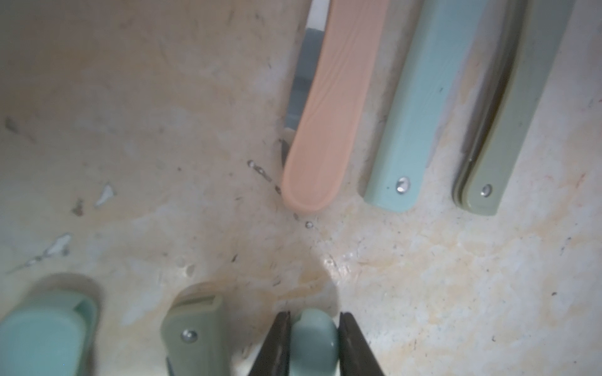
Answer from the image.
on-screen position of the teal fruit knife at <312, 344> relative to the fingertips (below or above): Below.
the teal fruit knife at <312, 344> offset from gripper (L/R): Right 0.1 inches.
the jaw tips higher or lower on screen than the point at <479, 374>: Higher.
